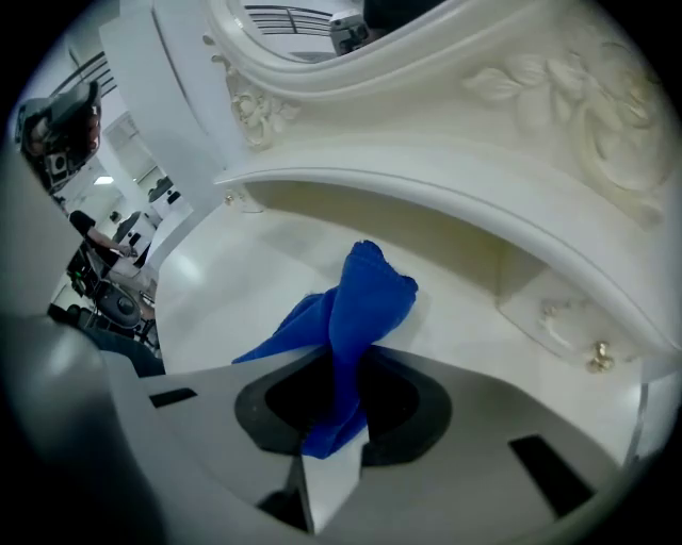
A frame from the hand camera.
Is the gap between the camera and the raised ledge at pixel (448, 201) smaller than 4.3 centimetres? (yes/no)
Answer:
no
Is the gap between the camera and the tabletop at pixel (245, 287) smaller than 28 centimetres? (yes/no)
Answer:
yes
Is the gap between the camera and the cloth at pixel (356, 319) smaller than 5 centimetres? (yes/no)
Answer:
no
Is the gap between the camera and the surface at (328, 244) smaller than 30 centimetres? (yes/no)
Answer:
yes
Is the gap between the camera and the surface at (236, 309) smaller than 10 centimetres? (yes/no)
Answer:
no
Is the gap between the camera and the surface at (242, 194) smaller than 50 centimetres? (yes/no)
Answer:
yes
